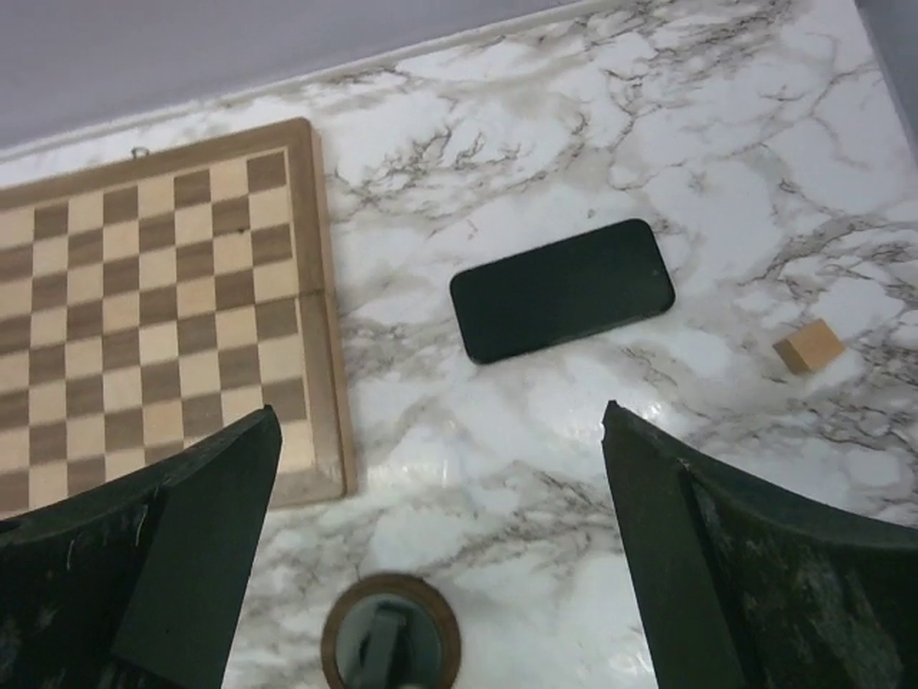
Suppose the phone got nudged directly away from the small wooden cube at (808, 350). Would it move to the left or right in the image?
=> left
Turn the picture upside down. Is the small wooden cube at (808, 350) now to the left or right of the phone?
=> left
Is it false that the phone is smaller than the small wooden cube at (808, 350) in real life?
=> yes
